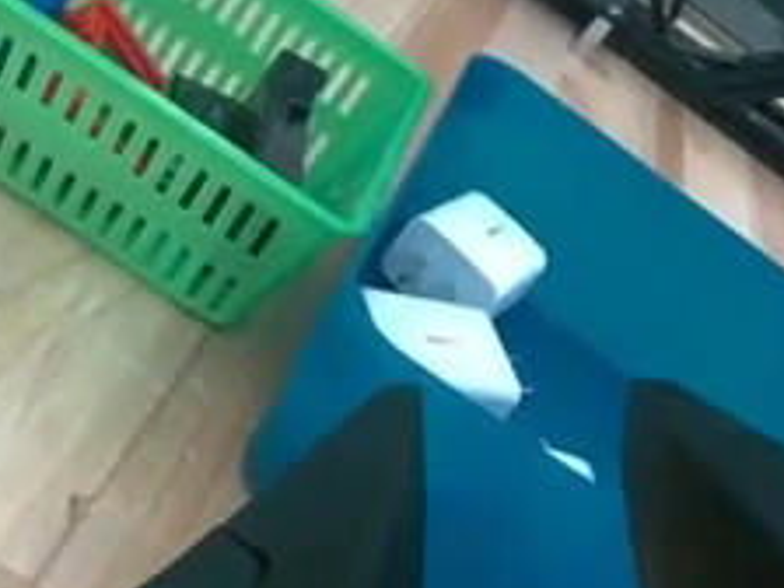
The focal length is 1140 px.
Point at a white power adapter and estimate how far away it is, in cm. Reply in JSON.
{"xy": [463, 260], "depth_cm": 36.4}
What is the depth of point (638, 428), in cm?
9.9
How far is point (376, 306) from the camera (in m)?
0.329
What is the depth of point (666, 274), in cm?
41.8
